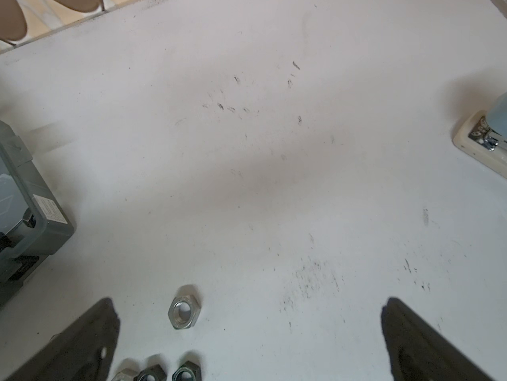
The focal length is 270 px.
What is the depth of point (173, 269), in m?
0.257
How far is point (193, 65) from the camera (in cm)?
34.3
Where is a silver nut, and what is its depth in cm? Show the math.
Location: (185, 307)
Endpoints: (168, 314), (200, 309)
Size in pixels = sqrt((200 - 168)^2 + (314 - 309)^2) = 32 px
Real size ≈ 2.8 cm
Distance from the camera = focal length * real size / size in pixels = 270 * 2.8 / 32 = 23.6 cm
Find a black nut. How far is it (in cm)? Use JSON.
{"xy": [185, 379], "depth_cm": 22.2}
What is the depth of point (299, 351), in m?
0.216
